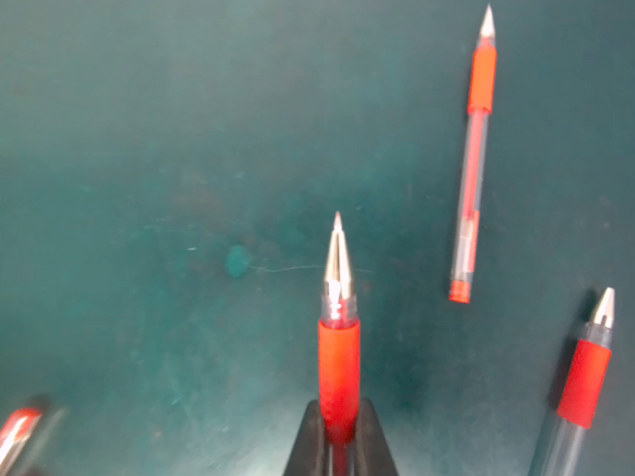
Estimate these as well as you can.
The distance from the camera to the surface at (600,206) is 14 centimeters.
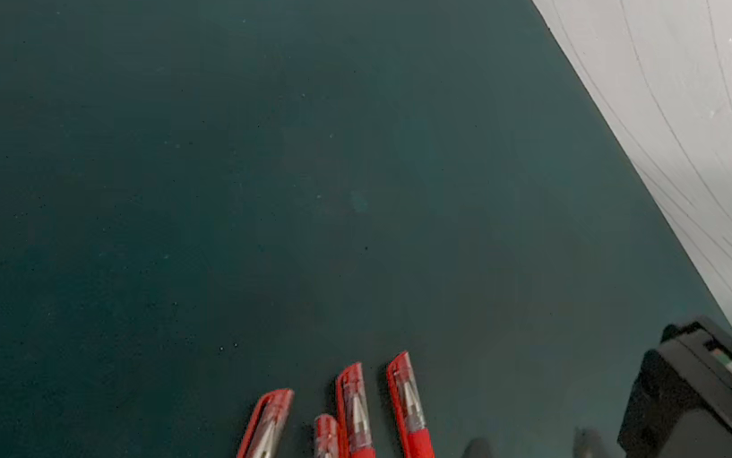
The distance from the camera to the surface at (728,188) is 57 centimeters.
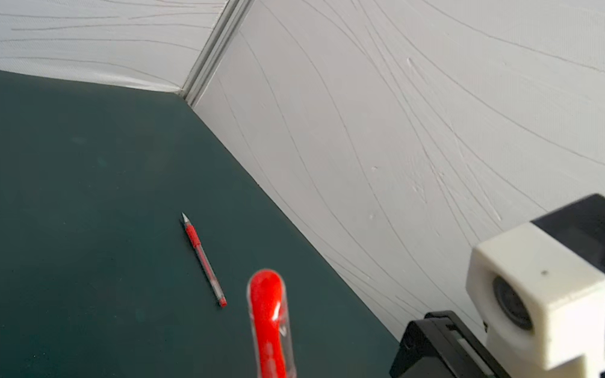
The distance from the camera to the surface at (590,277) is 13 centimeters.
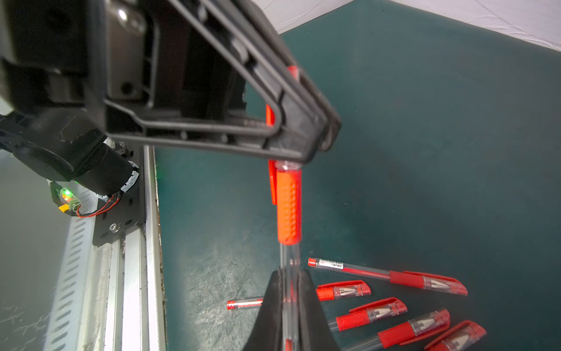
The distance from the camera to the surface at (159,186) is 33 centimeters.
